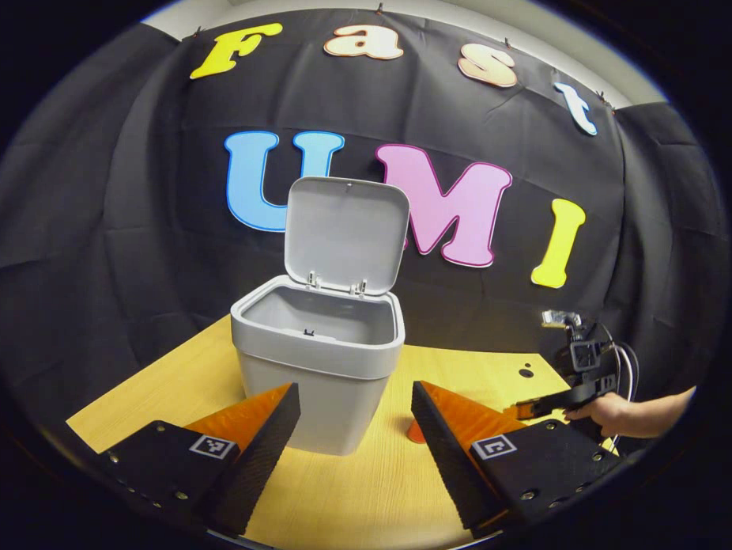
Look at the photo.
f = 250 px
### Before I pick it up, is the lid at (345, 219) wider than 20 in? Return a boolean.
False

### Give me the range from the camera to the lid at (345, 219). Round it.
0.40 m

